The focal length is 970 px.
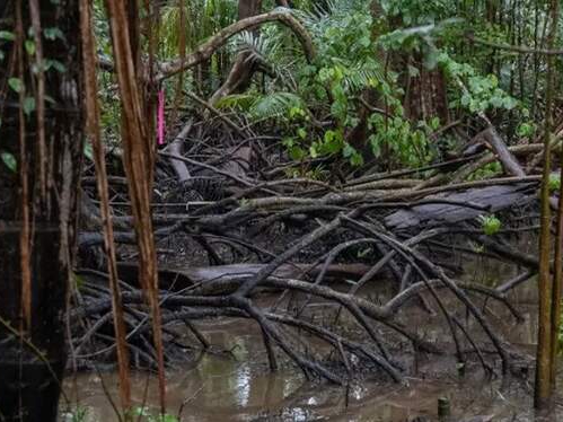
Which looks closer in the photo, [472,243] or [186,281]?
[186,281]

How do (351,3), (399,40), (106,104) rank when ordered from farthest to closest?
(351,3)
(106,104)
(399,40)

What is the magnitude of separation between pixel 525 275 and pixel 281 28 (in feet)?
14.8

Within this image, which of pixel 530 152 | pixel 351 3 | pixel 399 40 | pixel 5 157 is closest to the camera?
pixel 399 40

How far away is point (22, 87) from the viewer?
5.93 feet

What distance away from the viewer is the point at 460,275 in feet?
21.9

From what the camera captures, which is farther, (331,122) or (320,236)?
(331,122)

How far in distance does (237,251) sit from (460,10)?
9.57 ft

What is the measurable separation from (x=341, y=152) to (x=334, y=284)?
63.5 inches

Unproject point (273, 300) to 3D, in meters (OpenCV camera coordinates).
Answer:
(-0.05, 0.55, 5.93)

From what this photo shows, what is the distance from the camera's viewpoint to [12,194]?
194cm

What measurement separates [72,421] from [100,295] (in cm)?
216

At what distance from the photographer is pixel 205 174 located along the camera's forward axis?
792cm

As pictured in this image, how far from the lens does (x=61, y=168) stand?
77.4 inches

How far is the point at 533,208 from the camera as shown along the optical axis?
6.97 metres

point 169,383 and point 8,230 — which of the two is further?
point 169,383

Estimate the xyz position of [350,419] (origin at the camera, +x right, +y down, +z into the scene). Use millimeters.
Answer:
(284, 859, 3974)

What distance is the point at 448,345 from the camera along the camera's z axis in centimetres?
499

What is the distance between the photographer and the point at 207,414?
4085 millimetres

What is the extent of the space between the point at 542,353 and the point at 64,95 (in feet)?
7.51

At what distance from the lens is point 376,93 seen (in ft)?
24.3

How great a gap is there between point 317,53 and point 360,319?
262 cm

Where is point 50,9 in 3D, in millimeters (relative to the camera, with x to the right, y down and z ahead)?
(-447, -390, 1905)
